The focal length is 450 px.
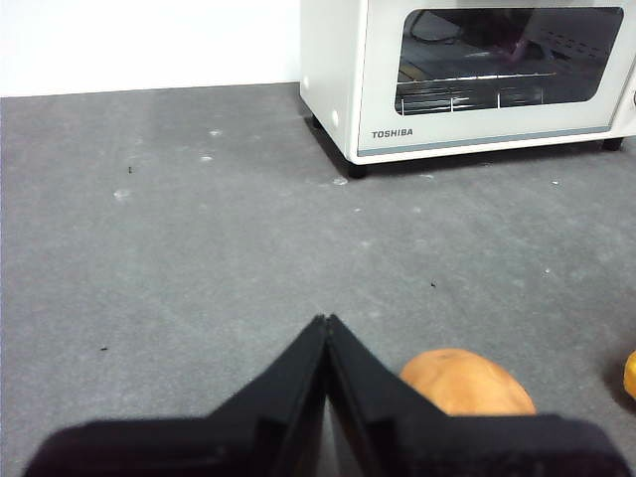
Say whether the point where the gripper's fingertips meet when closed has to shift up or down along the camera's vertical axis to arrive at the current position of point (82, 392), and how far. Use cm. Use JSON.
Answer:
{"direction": "down", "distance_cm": 5.4}

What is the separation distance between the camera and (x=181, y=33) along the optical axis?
2.158 ft

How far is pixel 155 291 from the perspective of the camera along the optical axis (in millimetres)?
315

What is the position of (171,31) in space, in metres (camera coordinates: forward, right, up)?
(0.653, -0.222, 0.300)

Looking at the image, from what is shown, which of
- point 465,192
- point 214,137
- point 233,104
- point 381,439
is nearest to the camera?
point 381,439

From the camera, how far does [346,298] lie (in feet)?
1.03

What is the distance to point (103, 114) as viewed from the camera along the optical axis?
589mm

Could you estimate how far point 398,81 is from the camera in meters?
0.40

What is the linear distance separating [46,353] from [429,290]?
24.9 cm

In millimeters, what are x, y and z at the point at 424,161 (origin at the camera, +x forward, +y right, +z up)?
(500, 110, 86)

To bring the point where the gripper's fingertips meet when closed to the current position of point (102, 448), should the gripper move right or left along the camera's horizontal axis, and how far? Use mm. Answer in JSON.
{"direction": "left", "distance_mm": 27}

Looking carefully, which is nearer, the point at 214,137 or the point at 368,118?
the point at 368,118

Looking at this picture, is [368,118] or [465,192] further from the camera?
[465,192]

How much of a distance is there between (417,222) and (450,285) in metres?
0.09

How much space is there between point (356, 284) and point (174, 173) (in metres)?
0.24

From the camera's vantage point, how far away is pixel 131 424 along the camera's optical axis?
57 millimetres

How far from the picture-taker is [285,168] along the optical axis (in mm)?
479

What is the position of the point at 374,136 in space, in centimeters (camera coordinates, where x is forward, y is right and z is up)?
(42.4, 4.6, 9.6)

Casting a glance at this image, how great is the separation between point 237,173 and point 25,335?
0.24 metres

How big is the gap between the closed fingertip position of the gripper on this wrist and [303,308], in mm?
183

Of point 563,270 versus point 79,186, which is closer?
point 563,270

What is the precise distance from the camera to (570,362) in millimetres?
274

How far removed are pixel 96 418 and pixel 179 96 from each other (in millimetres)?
523

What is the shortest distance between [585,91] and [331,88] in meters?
0.26

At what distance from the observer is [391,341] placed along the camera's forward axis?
0.28 meters

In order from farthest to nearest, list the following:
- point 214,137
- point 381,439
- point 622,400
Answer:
point 214,137, point 622,400, point 381,439

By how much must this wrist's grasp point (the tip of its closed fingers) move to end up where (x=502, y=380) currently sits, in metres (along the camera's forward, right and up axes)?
(0.065, 0.072, -0.029)
